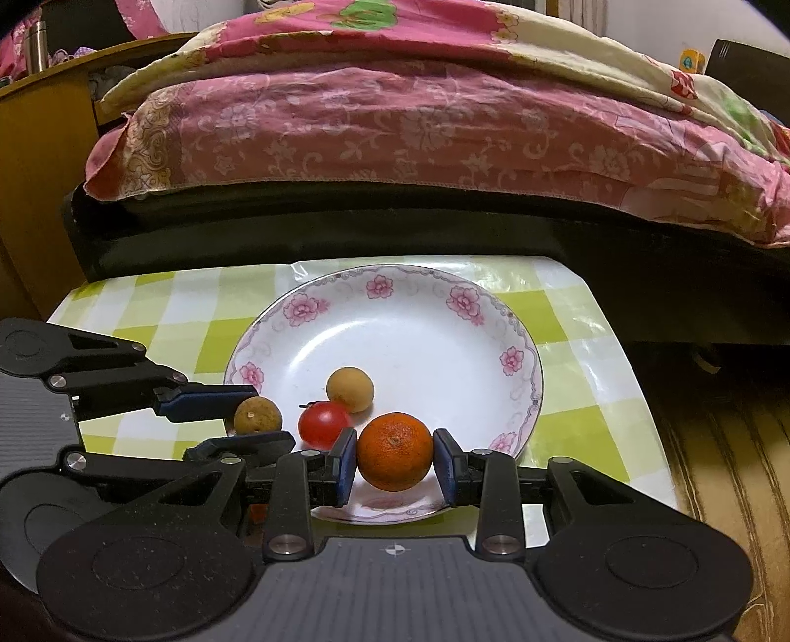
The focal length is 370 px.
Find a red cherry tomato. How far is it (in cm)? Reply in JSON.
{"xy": [324, 424], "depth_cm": 17.6}
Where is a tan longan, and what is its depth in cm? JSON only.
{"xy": [349, 390], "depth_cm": 19.6}
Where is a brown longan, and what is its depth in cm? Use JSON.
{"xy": [258, 415], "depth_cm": 16.0}
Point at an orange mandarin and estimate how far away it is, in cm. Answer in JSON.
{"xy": [395, 452], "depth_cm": 12.8}
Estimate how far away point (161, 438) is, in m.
0.199
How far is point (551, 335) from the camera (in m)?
0.248
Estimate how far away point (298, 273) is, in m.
0.293
